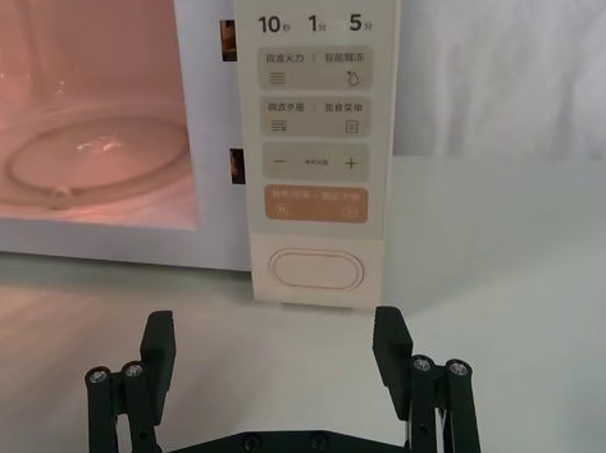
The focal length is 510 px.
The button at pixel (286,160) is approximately 2.1 centimeters in width.
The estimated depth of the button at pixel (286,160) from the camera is 28.1 centimeters.
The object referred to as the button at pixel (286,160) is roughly 5.7 centimeters long.
